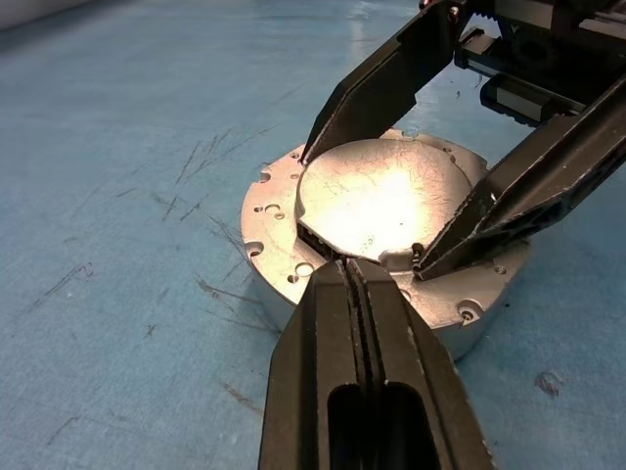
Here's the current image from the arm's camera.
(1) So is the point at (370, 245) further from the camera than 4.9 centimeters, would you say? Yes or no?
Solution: Yes.
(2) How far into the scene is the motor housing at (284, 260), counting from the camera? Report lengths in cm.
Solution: Roughly 11.9 centimeters from the viewpoint.
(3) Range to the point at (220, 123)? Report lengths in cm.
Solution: It's roughly 24.7 centimeters from the lens.
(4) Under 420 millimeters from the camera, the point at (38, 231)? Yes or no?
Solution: Yes.
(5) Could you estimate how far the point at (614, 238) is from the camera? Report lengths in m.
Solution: Its depth is about 0.157 meters.
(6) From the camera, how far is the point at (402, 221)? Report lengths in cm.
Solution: About 11.7 centimeters.
